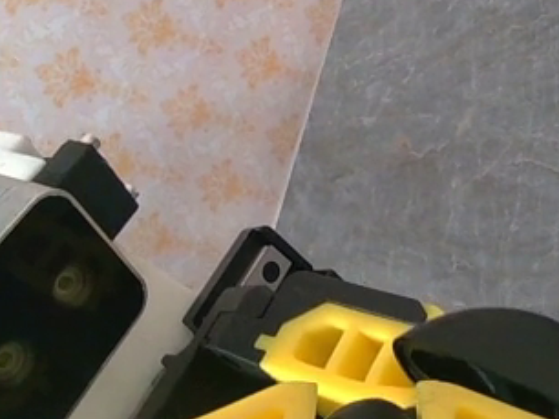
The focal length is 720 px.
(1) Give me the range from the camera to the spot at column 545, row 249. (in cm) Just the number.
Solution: 42.6
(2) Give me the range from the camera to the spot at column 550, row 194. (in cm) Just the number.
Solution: 42.8
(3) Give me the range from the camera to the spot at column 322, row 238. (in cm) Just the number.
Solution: 66.0
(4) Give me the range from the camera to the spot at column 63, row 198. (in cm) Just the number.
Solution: 14.9
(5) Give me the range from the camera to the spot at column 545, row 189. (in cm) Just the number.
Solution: 43.3
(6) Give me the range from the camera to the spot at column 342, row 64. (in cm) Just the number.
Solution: 68.7
